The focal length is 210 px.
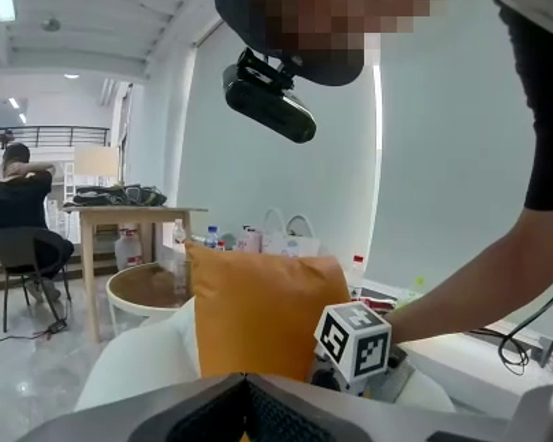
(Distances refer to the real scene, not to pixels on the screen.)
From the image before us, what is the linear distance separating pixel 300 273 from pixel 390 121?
29.47 inches

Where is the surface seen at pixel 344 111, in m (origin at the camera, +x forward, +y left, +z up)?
(0.932, -0.310, 0.502)

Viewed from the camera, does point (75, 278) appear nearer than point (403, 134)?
No

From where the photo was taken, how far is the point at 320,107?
39.71 inches

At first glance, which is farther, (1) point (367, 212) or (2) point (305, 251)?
(2) point (305, 251)

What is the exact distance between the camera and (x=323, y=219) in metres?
1.02

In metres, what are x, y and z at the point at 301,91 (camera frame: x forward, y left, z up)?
(1.073, -0.145, 0.690)

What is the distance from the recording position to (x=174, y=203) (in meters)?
1.89

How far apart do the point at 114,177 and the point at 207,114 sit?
11.516 feet

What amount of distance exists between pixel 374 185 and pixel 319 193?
0.26 meters

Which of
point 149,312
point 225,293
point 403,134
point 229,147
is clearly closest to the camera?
point 225,293

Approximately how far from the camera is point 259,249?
1042 mm

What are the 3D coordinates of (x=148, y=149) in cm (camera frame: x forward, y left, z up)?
(214.8, 142.7, 89.1)

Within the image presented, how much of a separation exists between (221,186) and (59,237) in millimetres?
1183

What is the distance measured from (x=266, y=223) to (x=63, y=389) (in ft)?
4.35

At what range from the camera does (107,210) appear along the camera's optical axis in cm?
79.6

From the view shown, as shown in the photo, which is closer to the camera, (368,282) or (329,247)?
(368,282)

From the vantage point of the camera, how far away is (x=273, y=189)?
121.3 centimetres

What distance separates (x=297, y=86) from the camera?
1.09 metres

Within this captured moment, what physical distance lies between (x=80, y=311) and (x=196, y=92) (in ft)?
6.82

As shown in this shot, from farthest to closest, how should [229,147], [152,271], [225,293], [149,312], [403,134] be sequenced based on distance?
[229,147]
[152,271]
[403,134]
[149,312]
[225,293]

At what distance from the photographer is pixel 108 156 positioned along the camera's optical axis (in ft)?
11.71

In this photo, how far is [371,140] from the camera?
2.822ft
